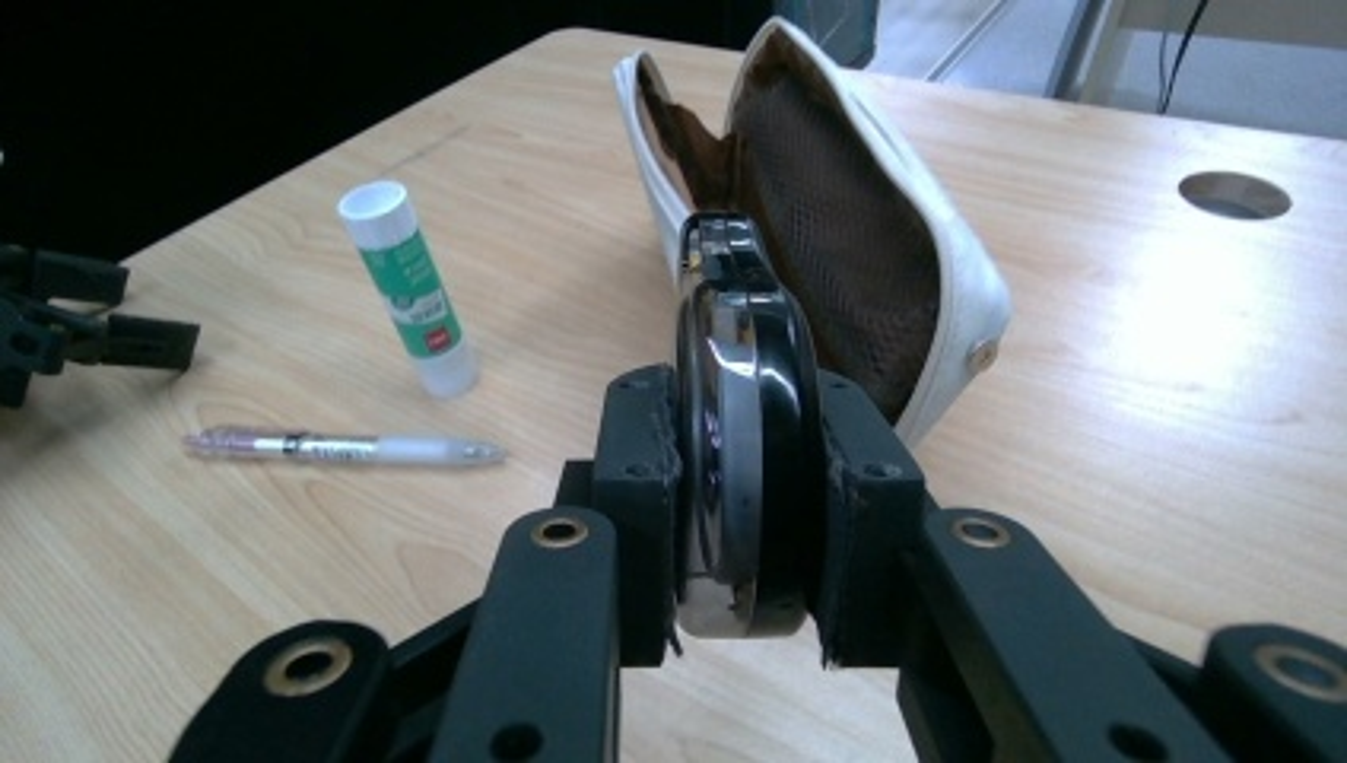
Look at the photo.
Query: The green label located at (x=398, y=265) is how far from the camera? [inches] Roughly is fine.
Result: 10in
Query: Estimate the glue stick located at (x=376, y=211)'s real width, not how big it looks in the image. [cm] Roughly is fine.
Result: 2cm
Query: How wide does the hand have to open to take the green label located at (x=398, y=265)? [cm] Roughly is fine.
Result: 2cm
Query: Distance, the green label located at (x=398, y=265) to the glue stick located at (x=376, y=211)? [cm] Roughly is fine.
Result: 2cm
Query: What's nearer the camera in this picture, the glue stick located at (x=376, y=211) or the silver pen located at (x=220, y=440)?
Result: The glue stick
